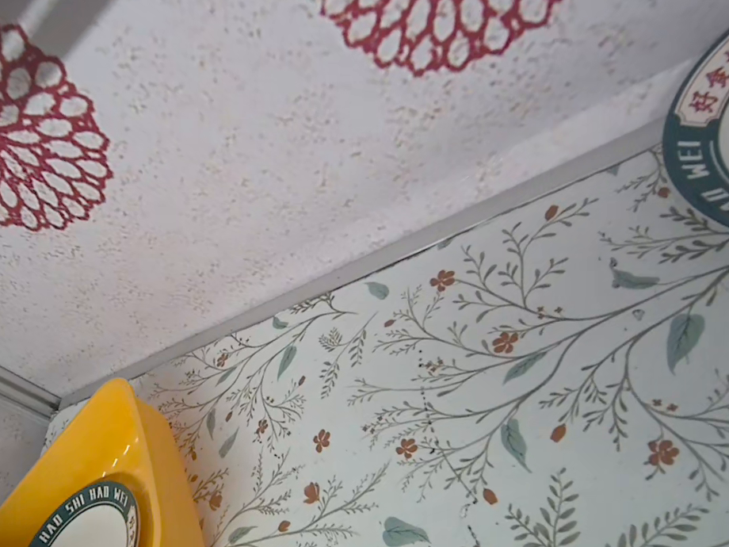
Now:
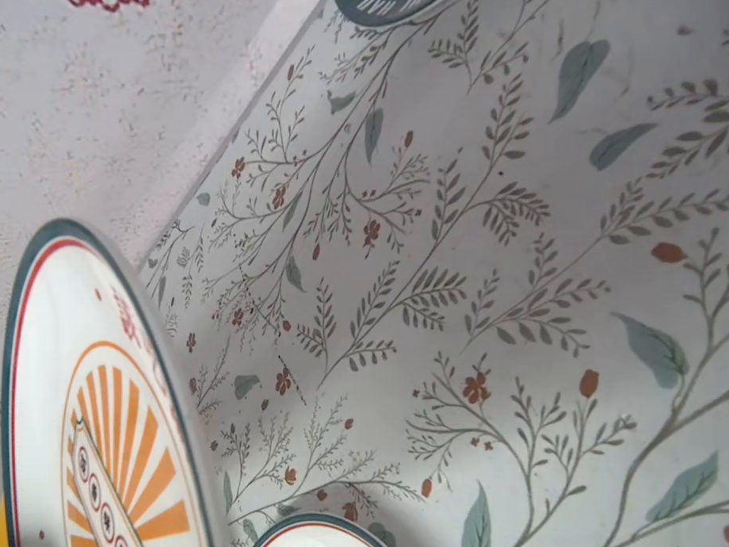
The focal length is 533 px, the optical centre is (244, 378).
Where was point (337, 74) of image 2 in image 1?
[630, 247]
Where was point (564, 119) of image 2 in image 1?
out of view
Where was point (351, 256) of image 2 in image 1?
[619, 466]
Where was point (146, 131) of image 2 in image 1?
[337, 193]
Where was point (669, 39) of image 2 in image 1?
out of view
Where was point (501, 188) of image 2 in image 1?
out of view
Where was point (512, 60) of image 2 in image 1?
out of view
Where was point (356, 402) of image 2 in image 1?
out of view
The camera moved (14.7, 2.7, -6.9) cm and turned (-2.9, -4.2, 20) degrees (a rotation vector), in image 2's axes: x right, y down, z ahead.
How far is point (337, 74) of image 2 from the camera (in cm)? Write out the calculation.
In image 1: (630, 247)
Lens distortion: small, but non-square pixels can throw off triangulation
Estimated depth ≈ 36.4 cm
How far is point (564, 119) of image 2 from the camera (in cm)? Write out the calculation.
In image 1: out of view, so can't triangulate
Estimated depth ≈ 23.1 cm
